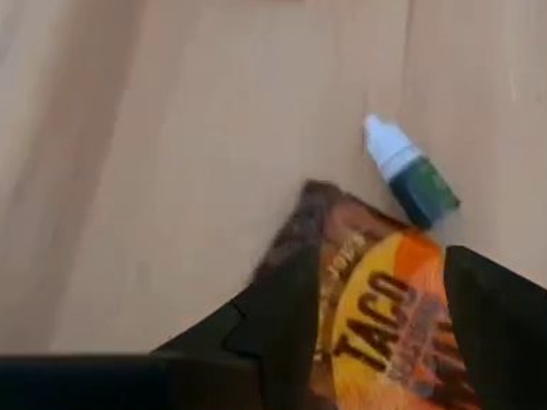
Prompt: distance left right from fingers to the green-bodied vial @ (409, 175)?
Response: 1.4 cm right

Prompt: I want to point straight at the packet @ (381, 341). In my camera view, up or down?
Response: Down

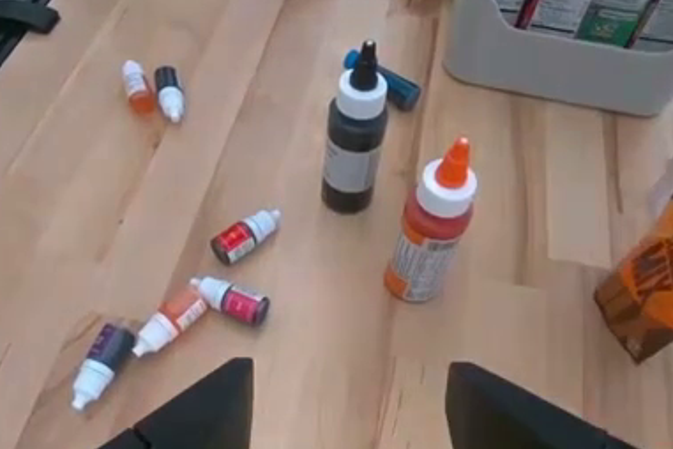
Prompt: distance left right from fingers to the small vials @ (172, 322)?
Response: 8.7 cm left

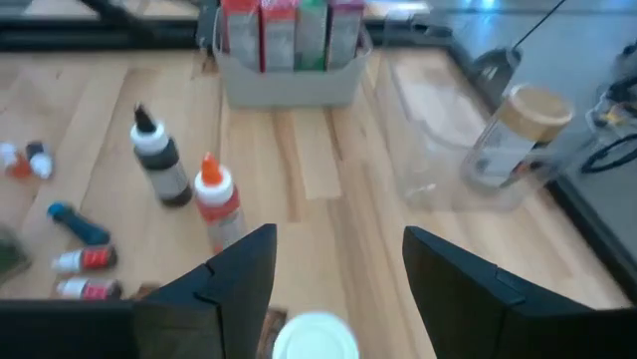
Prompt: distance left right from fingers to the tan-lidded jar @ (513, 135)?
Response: 17.8 cm right

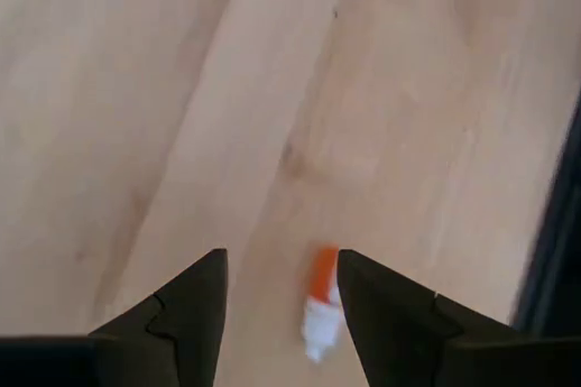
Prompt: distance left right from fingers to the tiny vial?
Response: 2.0 cm right

